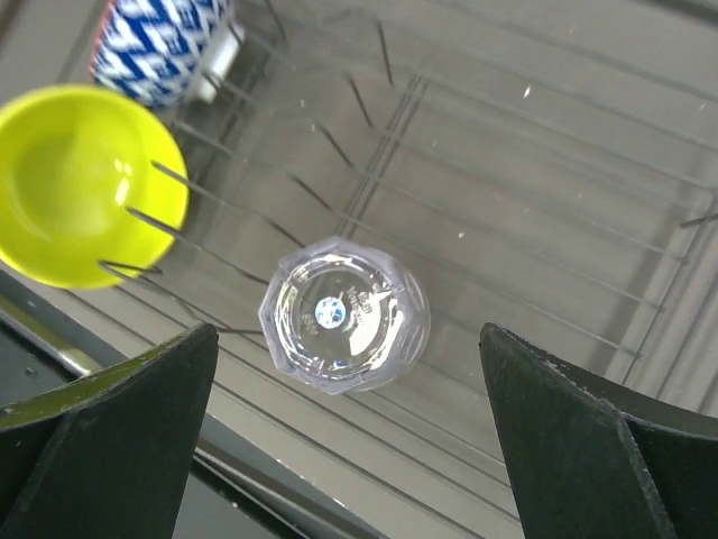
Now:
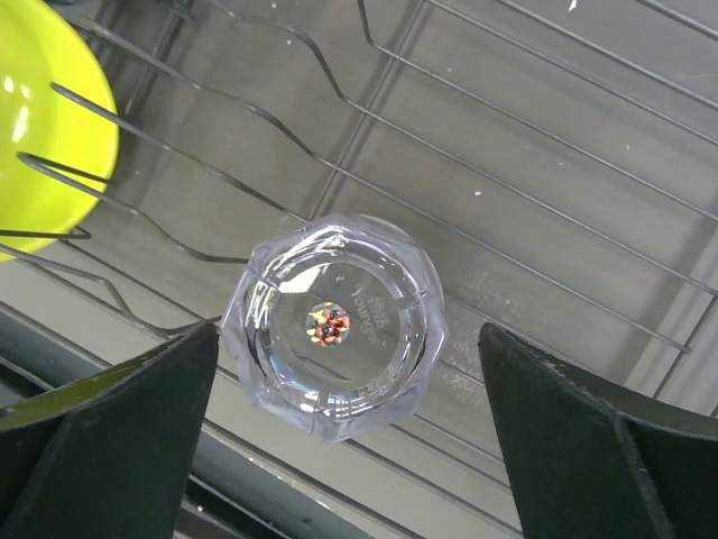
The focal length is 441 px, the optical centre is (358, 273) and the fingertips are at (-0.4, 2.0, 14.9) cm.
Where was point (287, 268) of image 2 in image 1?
[303, 274]
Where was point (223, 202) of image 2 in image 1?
[265, 241]
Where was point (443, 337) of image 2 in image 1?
[412, 320]
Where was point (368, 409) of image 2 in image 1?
[357, 373]
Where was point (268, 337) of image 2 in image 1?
[289, 322]
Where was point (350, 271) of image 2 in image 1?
[345, 275]
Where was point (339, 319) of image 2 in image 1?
[338, 308]
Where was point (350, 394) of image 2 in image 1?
[344, 362]
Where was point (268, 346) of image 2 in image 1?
[289, 328]
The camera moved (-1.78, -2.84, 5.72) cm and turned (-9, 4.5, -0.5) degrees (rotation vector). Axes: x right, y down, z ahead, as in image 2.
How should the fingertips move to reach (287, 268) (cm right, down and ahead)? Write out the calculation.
In image 1: (303, 274)
Lens distortion: small
Without the rotation = (303, 274) rotated by (9, -4.5, 0.5) degrees = (267, 203)
Shift in y = 203 - 268 = -65 px
Pixels from centre = 203 - 273 = -70 px
Depth = (focal length × move down - pixels from centre × move ahead) / shift = (441 × (-2.84) - (-70) × 5.72) / (-65) = (-1252.44 - (-400.4)) / (-65) = -852.04 / (-65) = 13.1 cm
Right of the camera = (x - centre x) × depth / focal length = (287 - 358) × 13.1 / 441 = -2.1 cm
Down from the camera = (y - centre y) × depth / focal length = (268 - 273) × 13.1 / 441 = -0.1 cm
From the fingertips = (right, down, depth) - fingertips = (-2.1, -0.1, 13.1) - (-0.4, 2.0, 14.9) = (-1.7, -2.1, -1.8) cm
Between the fingers? no
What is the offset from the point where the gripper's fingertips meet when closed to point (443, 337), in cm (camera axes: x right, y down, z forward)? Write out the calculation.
In image 1: (412, 320)
Lens distortion: small
Without the rotation = (412, 320) rotated by (9, -4.5, 0.5) degrees = (377, 251)
Shift in y = 251 - 337 = -86 px
Pixels from centre = 251 - 273 = -22 px
Depth = (focal length × move down - pixels from centre × move ahead) / shift = (441 × (-2.84) - (-22) × 5.72) / (-86) = (-1252.44 - (-125.84)) / (-86) = -1126.6 / (-86) = 13.1 cm
Right of the camera = (x - centre x) × depth / focal length = (443 - 358) × 13.1 / 441 = 2.5 cm
Down from the camera = (y - centre y) × depth / focal length = (337 - 273) × 13.1 / 441 = 1.9 cm
From the fingertips = (right, down, depth) - fingertips = (2.5, 1.9, 13.1) - (-0.4, 2.0, 14.9) = (2.9, -0.1, -1.8) cm
Between the fingers? maybe
